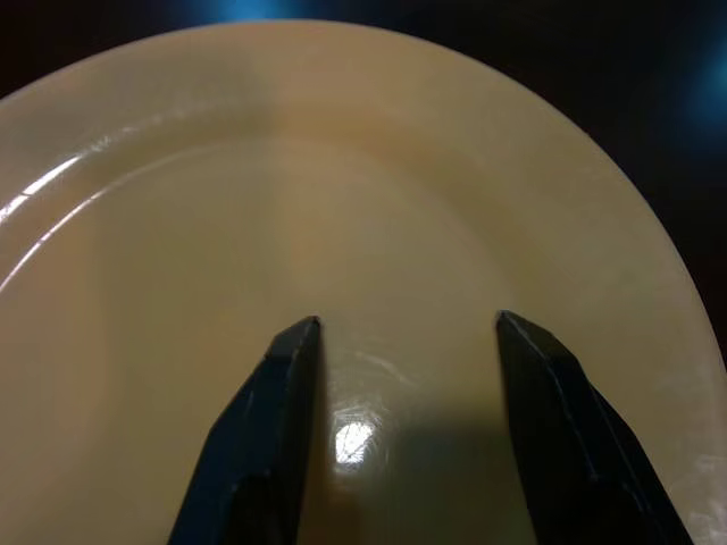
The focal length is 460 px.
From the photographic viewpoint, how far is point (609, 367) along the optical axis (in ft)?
0.30

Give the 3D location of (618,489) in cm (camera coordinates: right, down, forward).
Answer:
(3.7, 3.2, 6.8)

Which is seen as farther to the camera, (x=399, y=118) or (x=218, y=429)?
(x=399, y=118)

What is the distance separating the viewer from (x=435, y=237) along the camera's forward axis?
11.6 cm

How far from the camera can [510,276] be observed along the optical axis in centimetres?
11.8

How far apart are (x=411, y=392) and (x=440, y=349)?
0.45 inches

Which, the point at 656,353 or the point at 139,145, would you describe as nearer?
the point at 656,353

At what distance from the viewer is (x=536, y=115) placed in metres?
0.11

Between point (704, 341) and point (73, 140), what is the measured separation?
158mm

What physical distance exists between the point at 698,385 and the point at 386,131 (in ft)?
0.29

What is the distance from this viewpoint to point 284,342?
99 mm

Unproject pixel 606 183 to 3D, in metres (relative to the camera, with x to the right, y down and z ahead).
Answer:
(0.057, -0.022, 0.109)

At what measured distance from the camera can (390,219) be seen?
117 mm

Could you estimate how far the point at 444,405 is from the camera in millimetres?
99

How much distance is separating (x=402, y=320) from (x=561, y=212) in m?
0.05

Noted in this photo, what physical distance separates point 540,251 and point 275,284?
2.72 inches

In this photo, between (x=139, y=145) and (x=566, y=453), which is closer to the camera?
(x=566, y=453)

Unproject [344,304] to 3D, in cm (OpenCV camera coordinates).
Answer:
(-0.6, 0.7, 10.9)

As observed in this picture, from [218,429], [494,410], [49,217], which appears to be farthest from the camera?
[49,217]

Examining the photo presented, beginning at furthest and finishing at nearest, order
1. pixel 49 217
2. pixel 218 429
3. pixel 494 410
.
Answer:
pixel 49 217, pixel 494 410, pixel 218 429

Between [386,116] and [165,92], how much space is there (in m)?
0.06

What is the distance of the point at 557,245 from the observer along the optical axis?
11.6 cm

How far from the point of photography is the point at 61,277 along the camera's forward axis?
12.1 centimetres
